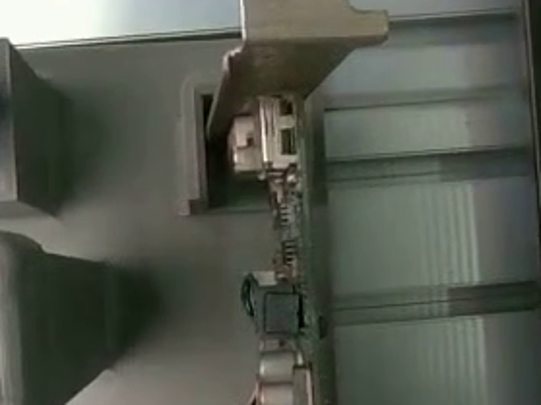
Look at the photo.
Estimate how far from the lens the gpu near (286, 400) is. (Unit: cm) 15 centimetres.
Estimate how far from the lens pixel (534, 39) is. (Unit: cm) 22 centimetres.
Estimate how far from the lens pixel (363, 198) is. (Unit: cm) 23 centimetres.
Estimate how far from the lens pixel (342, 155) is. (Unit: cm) 23 centimetres.
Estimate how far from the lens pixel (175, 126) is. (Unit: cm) 22 centimetres.
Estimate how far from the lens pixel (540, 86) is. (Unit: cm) 22 centimetres.
